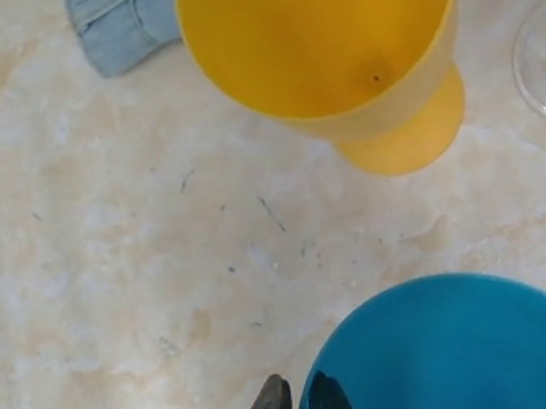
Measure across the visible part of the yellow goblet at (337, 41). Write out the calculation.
True size ≈ 7.9 cm
Opposite edges: (186, 41), (454, 41)
Size in pixels = 454 - 186 = 268 px
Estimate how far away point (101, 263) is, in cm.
38.3
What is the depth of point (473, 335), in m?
0.16
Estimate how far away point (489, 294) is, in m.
0.15
